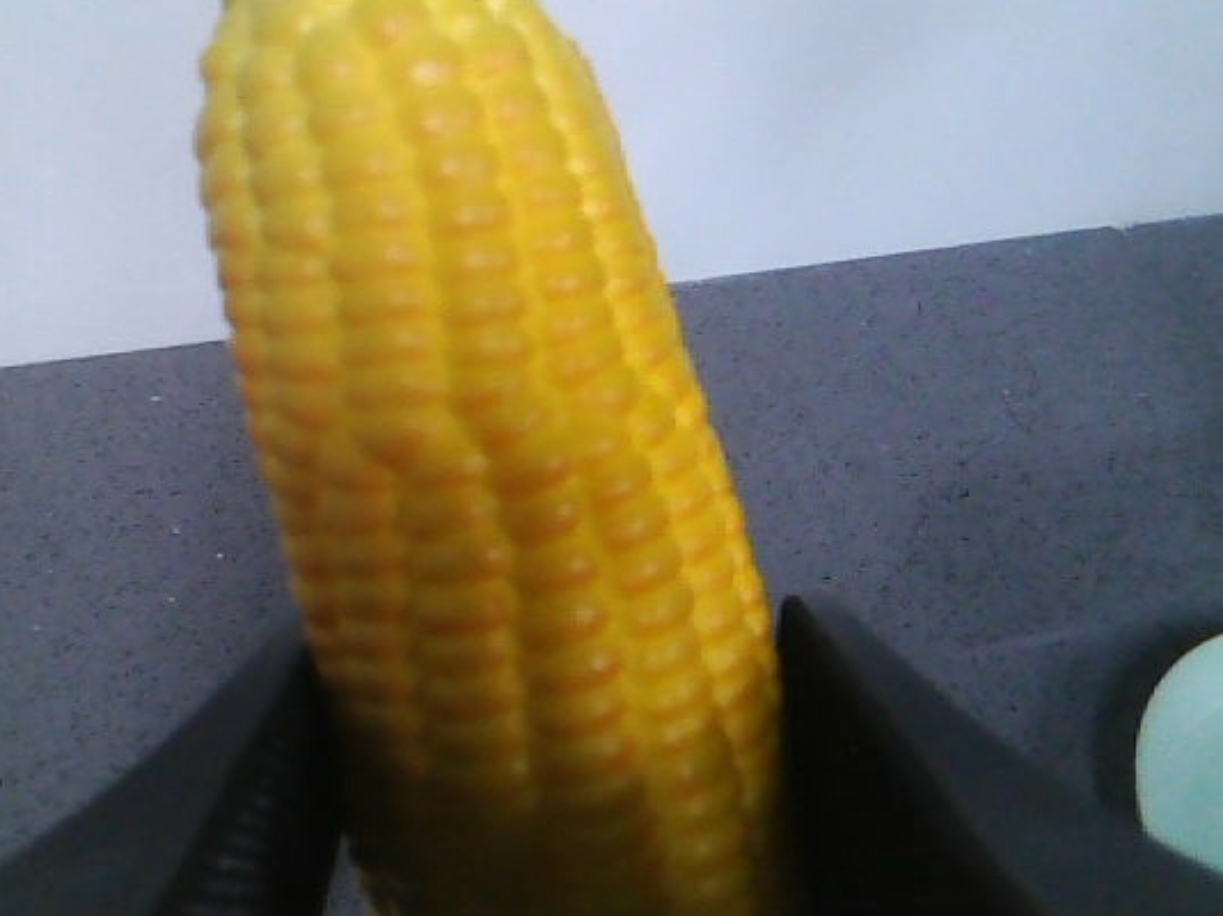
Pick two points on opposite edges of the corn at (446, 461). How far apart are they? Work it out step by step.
Physical span ≈ 3.9 cm
Opposite edges: (276, 503), (701, 400)
Span in the image = √((701 − 276)² + (503 − 400)²) = 437 px
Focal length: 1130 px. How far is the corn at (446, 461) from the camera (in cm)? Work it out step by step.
Depth = focal length × physical span / span in the image = 1130 × 3.9 / 437 = 10.1 cm
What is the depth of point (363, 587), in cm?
9.5
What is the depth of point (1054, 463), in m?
0.578
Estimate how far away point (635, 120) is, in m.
0.555
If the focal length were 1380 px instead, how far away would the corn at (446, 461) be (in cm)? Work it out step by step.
Depth = focal length × physical span / span in the image = 1380 × 3.9 / 437 = 12.3 cm
